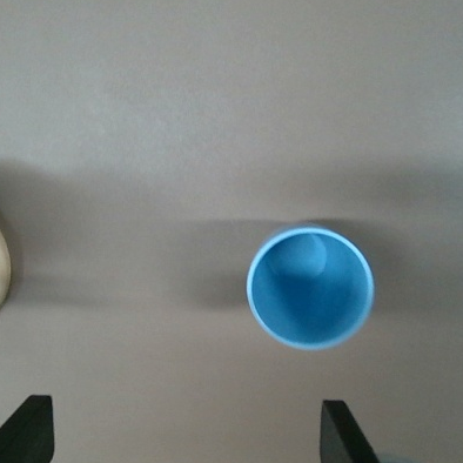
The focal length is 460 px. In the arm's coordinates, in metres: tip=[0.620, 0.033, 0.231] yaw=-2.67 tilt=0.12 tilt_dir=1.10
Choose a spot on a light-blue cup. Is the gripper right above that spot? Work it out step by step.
Light-blue cup: at (310, 286)
Spot straight below the gripper: (231, 281)
Gap right in the picture ≈ 0.068 m
Gap up in the picture ≈ -0.002 m
Picture right, in the arm's axes = (cos(yaw), sin(yaw)) = (cos(-2.67), sin(-2.67)) = (-0.891, -0.454)
Picture up, in the arm's axes = (-sin(yaw), cos(yaw)) = (0.454, -0.891)
Move = gap right × picture right + gap up × picture up = 0.068 × (-0.891, -0.454) + (-0.002) × (0.454, -0.891) = (-0.061, -0.029) m
Goal = tip + move = (0.620, 0.033) + (-0.061, -0.029) = (0.559, 0.004) m
Length of the move = √((-0.061)² + (-0.029)²) = 0.068 m
Lined up (within 0.02 m)? 0.068 ≥ 0.02, so no
